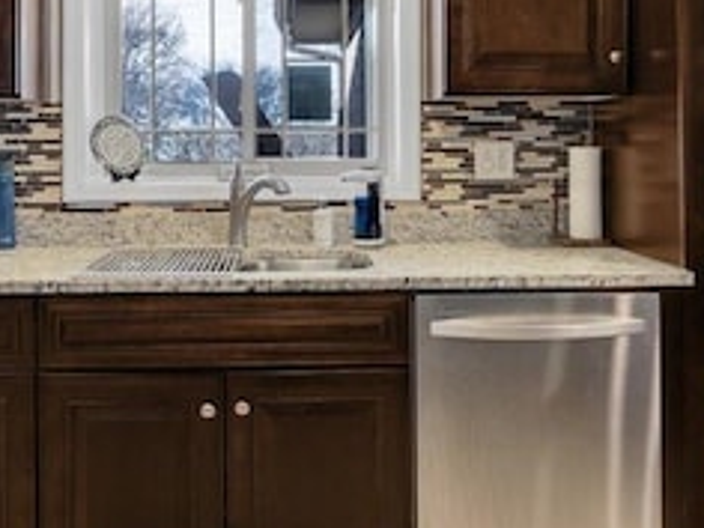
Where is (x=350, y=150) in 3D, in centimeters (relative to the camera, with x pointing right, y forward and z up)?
(-1, 322, 40)

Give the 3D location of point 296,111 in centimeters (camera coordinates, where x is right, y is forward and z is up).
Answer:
(-19, 320, 53)

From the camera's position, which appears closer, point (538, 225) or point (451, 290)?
point (451, 290)

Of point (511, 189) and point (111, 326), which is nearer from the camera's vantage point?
point (111, 326)

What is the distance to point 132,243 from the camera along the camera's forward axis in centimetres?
301

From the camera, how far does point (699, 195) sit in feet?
7.97

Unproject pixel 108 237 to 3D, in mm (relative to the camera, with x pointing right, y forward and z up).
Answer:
(-789, 3010, 94)

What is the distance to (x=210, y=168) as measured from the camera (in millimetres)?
3182

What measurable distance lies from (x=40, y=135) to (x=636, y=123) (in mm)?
1839

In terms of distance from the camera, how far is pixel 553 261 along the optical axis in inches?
103

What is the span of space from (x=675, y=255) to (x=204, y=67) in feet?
5.36

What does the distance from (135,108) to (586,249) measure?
1.54 metres

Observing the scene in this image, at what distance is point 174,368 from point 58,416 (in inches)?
12.2

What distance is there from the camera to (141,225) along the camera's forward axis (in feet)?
9.88

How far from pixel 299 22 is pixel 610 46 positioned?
3.45ft

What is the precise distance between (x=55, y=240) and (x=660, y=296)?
1827mm

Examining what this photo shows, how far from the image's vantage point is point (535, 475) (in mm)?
2460

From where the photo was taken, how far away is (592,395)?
2441 mm

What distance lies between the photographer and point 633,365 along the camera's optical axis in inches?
96.1

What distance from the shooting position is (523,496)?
246 centimetres
